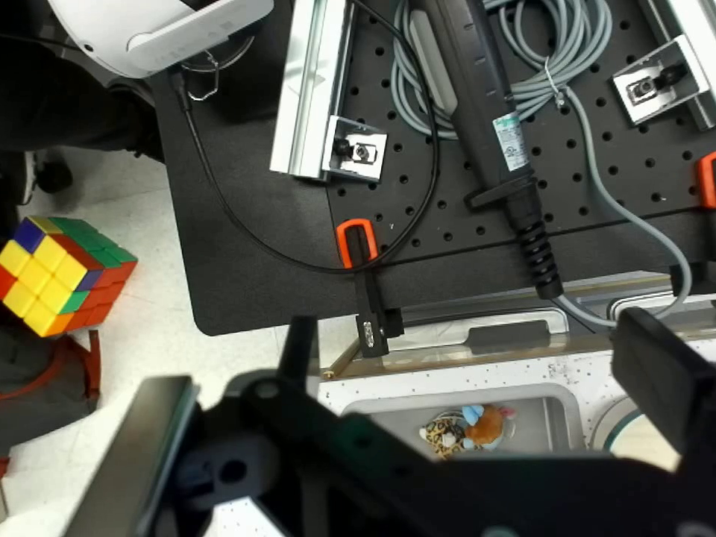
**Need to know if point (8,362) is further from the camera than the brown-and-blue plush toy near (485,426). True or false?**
True.

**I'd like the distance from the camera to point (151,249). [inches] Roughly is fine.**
54 inches.

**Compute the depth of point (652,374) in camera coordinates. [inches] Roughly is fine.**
5 inches.

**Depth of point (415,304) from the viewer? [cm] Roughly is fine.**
45 centimetres.

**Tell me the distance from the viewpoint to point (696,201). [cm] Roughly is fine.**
40 centimetres.

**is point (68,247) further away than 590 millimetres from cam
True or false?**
True.

